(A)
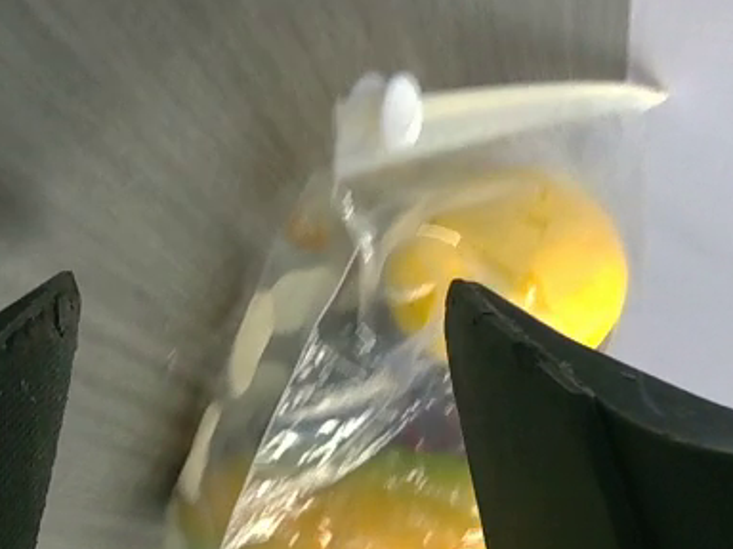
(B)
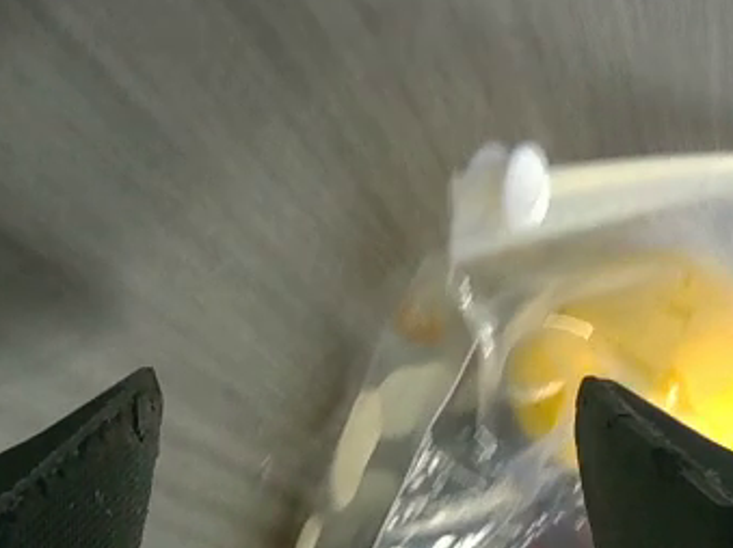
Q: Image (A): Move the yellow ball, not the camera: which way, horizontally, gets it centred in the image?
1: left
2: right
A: 1
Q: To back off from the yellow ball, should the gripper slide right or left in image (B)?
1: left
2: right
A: 1
